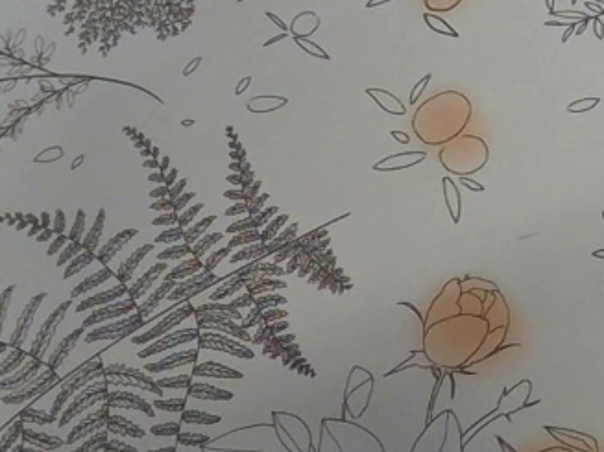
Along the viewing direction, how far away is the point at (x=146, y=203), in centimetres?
18.9cm

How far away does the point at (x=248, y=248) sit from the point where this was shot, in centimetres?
17.7cm

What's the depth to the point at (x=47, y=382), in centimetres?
18.4cm

